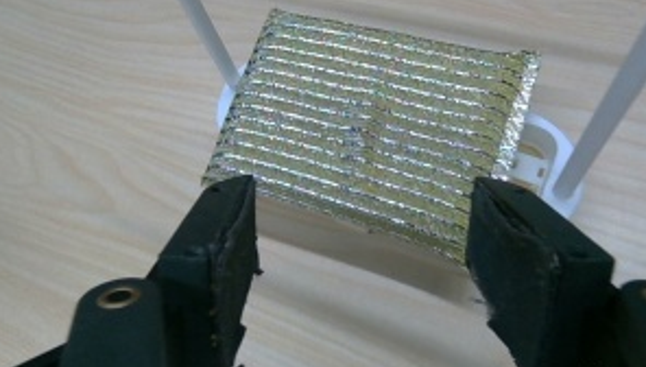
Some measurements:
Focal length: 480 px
(1) How far is the surface at (214, 302) located from the surface at (310, 44)? Reply in plain English.
Solution: It comes to 160 mm.
(2) Depth-wise, how much farther is the surface at (112, 204) than the surface at (623, 247)? Reply in plain English.
Solution: Around 59 mm deeper.
(3) delta depth the surface at (555, 110) vs the surface at (214, 302)? Reply in plain English.
Solution: Approximately 153 mm.
(4) Is the surface at (413, 359) or is the surface at (42, 62) the farther one from the camera? Reply in plain English.
Solution: Looks like the surface at (42, 62).
(5) how far away is the surface at (413, 359) from the surface at (112, 204)
Reply in plain English.
Solution: The distance is about 172 mm.
(6) What is the distance between the camera and the surface at (310, 44)? Reply in plain English.
Solution: The camera is 211 mm from the surface at (310, 44).
